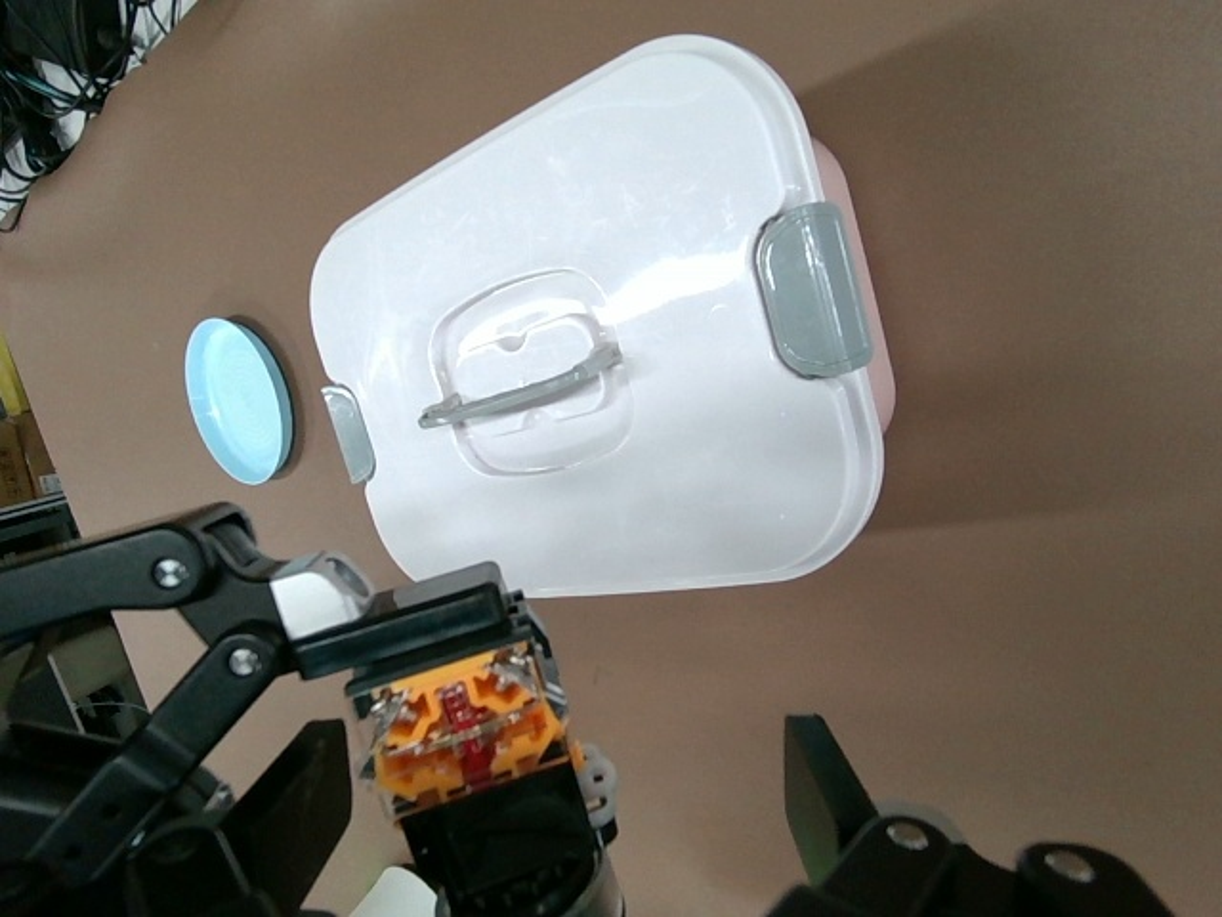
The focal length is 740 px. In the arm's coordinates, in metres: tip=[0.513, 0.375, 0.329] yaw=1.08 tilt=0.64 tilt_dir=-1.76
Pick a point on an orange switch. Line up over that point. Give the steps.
Orange switch: at (463, 723)
Spot straight below the gripper: (567, 730)
Error right in the picture ≈ 0.000 m
Error up in the picture ≈ 0.021 m
Picture right, in the arm's axes = (cos(yaw), sin(yaw)) = (cos(1.08), sin(1.08)) = (0.471, 0.882)
Picture up, in the arm's axes = (-sin(yaw), cos(yaw)) = (-0.882, 0.471)
Move = error right * picture right + error up * picture up = 0.000 * (0.471, 0.882) + 0.021 * (-0.882, 0.471) = (-0.019, 0.010) m
Target = tip + move = (0.513, 0.375) + (-0.019, 0.010) = (0.494, 0.385) m
Length of the move = sqrt((-0.019)^2 + 0.010^2) = 0.021 m
Already lined up (within 0.02 m)? 0.021 >= 0.02, so no
